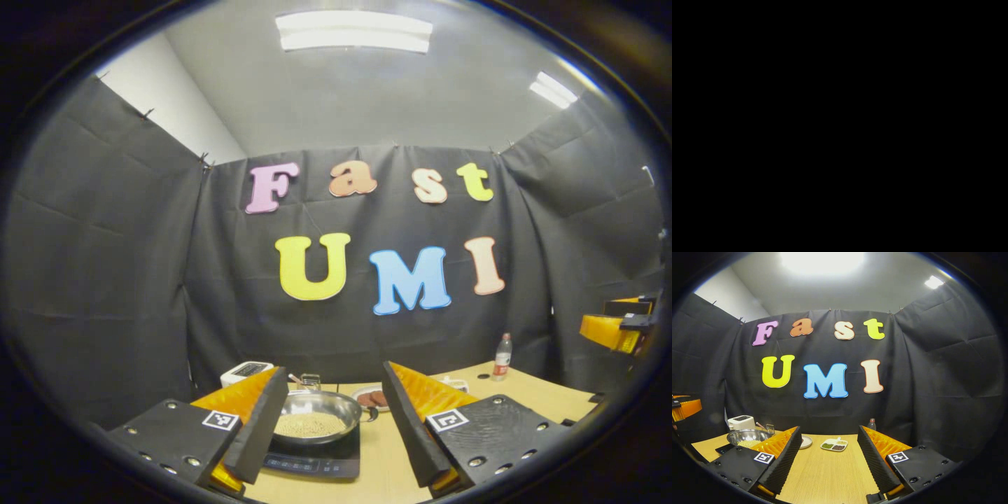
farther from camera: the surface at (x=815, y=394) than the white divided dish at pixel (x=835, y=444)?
yes
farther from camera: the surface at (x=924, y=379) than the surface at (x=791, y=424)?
no
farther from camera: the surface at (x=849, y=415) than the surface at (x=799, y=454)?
yes
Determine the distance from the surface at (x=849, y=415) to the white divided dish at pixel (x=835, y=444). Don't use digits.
thirty-one centimetres
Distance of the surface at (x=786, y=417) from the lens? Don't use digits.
eighty-seven centimetres
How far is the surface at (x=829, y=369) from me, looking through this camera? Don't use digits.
ninety-six centimetres
